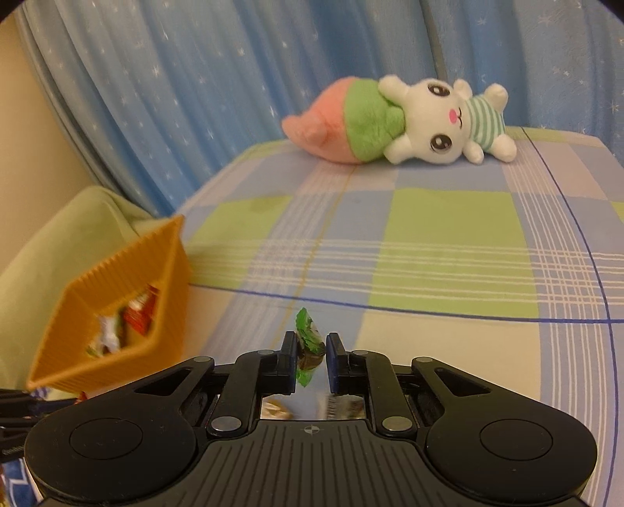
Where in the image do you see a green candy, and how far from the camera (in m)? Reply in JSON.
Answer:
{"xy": [308, 343], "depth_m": 0.133}

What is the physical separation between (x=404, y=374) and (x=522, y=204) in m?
0.288

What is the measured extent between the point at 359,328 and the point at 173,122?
86.3 cm

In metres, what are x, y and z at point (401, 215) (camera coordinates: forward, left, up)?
(0.311, -0.101, 0.061)

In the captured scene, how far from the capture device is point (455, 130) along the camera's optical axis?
0.310 meters

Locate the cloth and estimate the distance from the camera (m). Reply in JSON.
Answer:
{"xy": [449, 249], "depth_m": 0.254}

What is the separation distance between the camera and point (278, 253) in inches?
13.12

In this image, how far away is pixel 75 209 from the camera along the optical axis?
938 millimetres

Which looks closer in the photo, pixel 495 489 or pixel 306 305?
pixel 495 489

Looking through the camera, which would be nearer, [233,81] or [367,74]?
[367,74]

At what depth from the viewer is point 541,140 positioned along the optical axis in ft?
1.087

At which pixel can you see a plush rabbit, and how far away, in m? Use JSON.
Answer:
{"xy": [441, 121], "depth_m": 0.308}

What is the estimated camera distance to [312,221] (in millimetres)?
356

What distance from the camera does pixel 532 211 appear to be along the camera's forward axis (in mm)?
245

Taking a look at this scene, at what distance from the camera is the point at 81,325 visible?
1.177ft

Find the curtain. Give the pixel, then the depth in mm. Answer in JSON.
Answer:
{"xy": [176, 78], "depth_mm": 645}

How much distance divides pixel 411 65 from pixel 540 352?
19.88 inches

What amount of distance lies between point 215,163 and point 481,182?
2.602ft

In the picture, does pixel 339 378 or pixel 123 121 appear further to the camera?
pixel 123 121

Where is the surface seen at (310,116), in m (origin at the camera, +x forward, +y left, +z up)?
(0.372, 0.000, 0.216)

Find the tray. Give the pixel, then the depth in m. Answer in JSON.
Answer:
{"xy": [117, 296], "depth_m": 0.386}

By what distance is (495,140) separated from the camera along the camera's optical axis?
1.021 ft
